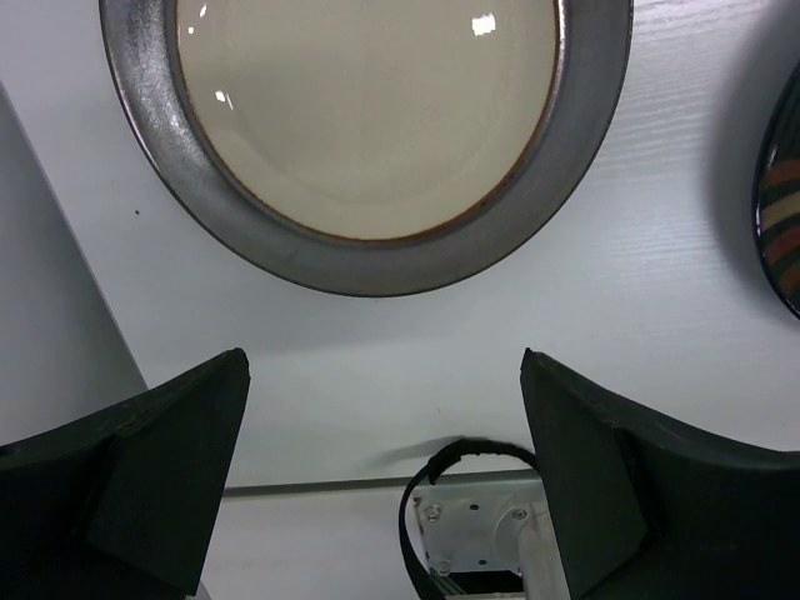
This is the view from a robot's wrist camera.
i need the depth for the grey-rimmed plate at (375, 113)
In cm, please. 24.0 centimeters
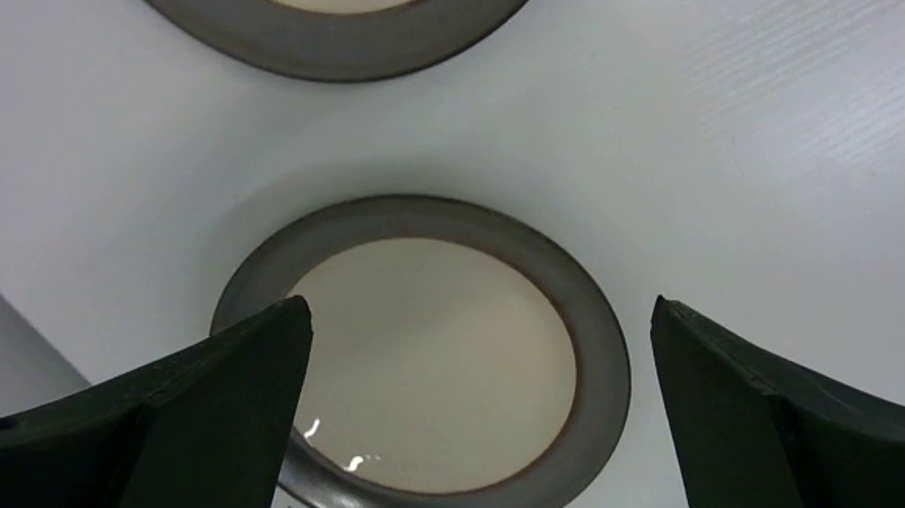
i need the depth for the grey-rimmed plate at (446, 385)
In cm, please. 35.3 centimeters
